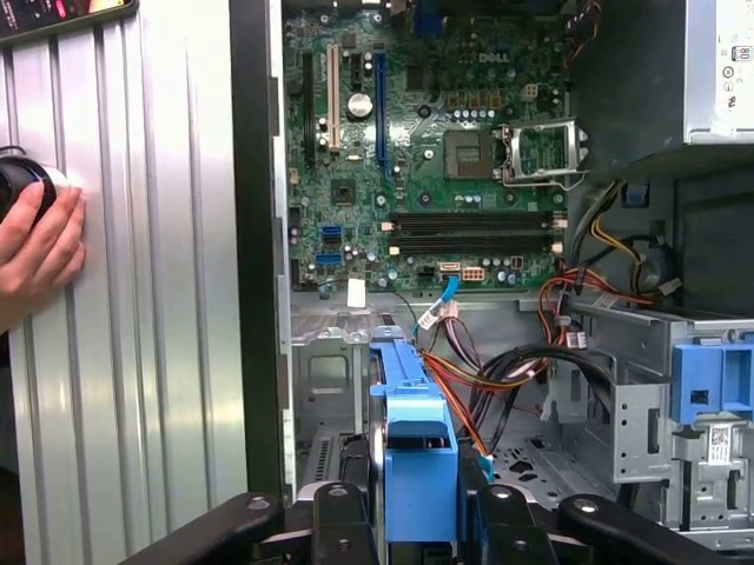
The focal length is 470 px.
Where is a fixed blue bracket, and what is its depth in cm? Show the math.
Location: (422, 447)
Opposite edges: (386, 444), (453, 436)
Size in pixels = sqrt((453 - 386)^2 + (444 - 436)^2) = 67 px
Real size: about 2.0 cm
Depth = focal length * real size / size in pixels = 470 * 2.0 / 67 = 14.0 cm
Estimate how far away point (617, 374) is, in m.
0.33
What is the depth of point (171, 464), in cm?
43.4
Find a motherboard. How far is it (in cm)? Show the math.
Location: (402, 203)
Opposite edges: (425, 37), (425, 287)
Size in pixels = 287 - 37 = 250 px
Real size: about 21.8 cm
Depth = focal length * real size / size in pixels = 470 * 21.8 / 250 = 41.0 cm
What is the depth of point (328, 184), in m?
0.41
